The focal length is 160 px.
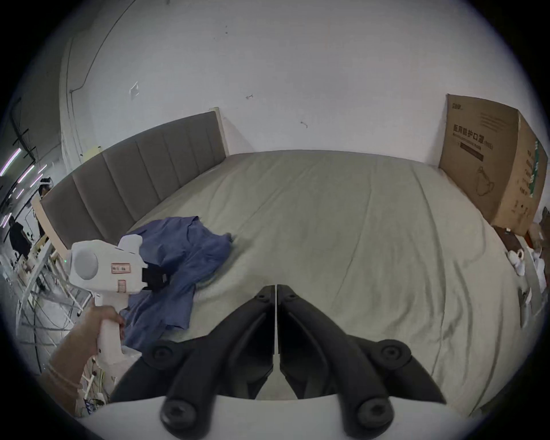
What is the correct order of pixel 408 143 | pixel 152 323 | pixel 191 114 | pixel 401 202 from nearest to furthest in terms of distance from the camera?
1. pixel 152 323
2. pixel 401 202
3. pixel 408 143
4. pixel 191 114

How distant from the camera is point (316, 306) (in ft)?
0.771

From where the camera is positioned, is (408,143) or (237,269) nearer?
(237,269)

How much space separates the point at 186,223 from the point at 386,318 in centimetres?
56.1

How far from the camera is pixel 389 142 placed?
0.730 metres

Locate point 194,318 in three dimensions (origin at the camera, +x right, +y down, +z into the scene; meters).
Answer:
(-0.145, 0.176, 0.235)

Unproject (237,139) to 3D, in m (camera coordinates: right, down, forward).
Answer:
(-0.266, -0.580, 1.059)

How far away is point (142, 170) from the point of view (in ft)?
1.791

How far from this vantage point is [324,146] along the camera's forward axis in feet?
2.968

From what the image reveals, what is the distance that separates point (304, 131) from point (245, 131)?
0.406m

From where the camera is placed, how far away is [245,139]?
104.3cm

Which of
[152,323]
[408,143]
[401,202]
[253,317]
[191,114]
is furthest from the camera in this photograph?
[191,114]

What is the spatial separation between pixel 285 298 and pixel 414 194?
0.614m

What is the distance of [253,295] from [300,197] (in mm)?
328

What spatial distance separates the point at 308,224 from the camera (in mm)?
396

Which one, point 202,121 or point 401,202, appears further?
point 202,121

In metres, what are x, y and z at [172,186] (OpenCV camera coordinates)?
(-0.528, -0.173, 0.724)

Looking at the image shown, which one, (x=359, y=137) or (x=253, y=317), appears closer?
(x=253, y=317)

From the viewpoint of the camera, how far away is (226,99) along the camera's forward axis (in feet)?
2.890

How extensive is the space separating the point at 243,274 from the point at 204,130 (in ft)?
3.084

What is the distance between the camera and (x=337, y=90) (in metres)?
0.667

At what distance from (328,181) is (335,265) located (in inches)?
14.06

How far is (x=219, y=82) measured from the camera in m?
0.806
